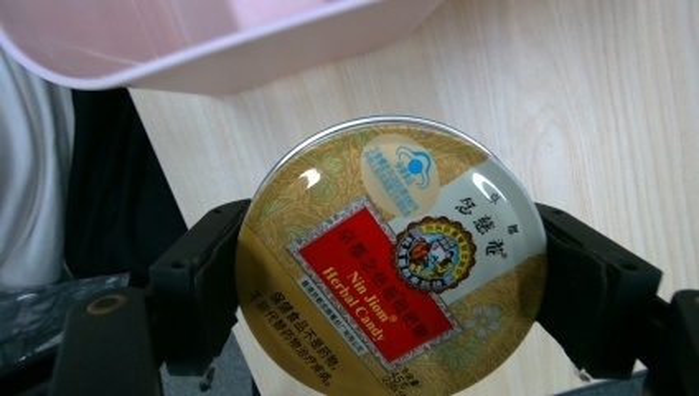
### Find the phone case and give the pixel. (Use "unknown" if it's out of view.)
unknown

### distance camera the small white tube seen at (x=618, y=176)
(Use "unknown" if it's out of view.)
unknown

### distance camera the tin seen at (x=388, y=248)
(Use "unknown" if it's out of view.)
Maybe 68 mm.

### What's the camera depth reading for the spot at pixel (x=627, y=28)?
Roughly 228 mm from the viewpoint.

